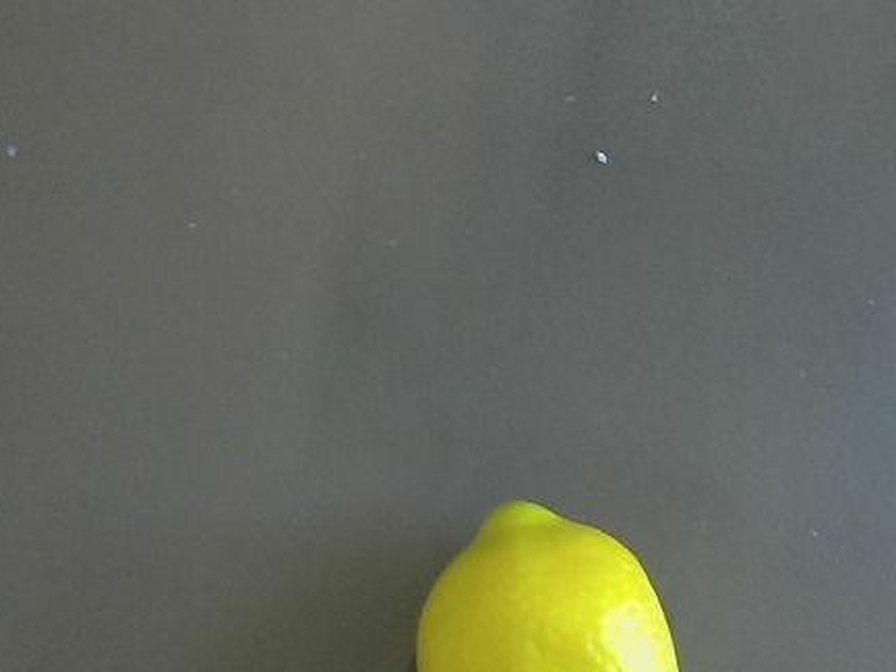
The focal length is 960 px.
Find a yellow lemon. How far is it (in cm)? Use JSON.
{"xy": [547, 668], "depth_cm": 20.3}
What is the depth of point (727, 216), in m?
0.276
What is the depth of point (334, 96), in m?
0.275
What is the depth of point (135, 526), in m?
0.261
